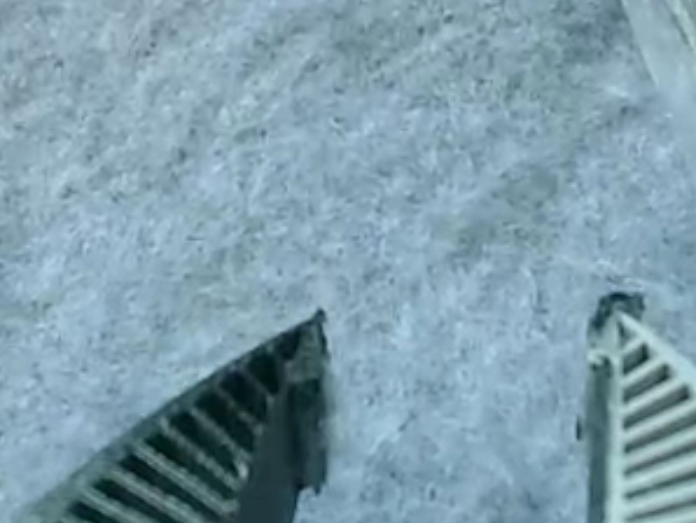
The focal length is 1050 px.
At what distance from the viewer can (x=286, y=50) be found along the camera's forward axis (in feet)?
0.672

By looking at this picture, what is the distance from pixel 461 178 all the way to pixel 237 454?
86 mm

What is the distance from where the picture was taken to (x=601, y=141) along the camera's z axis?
0.582 ft

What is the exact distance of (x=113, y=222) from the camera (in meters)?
0.205

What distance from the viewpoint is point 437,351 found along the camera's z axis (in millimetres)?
175

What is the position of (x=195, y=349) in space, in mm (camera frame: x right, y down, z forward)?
(-27, 16, 189)

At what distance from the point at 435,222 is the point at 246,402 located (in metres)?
0.072

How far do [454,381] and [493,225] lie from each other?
28 mm

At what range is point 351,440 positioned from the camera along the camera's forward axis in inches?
6.85

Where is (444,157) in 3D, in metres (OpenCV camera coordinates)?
(0.017, -0.018, 0.186)

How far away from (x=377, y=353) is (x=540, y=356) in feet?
0.089

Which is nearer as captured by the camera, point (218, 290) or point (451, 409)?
point (451, 409)

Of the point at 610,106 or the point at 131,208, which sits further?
the point at 131,208

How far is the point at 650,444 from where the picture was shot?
106 millimetres

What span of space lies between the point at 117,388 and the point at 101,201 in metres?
0.039

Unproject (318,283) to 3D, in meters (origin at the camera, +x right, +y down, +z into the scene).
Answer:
(-0.005, 0.004, 0.186)

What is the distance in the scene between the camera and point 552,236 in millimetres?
175

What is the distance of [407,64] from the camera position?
0.638 feet

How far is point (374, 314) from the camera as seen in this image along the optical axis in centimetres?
18.0

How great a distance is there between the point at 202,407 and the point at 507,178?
0.083 m

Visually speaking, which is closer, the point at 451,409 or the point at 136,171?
the point at 451,409
